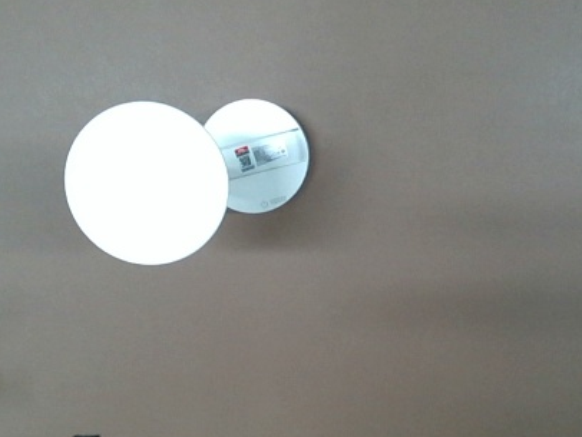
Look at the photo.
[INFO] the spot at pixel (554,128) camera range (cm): 59.4
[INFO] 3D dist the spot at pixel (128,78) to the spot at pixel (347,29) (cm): 24.1
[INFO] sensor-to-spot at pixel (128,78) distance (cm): 62.0
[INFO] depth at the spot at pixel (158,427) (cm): 67.2
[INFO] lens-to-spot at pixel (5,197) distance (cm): 64.7
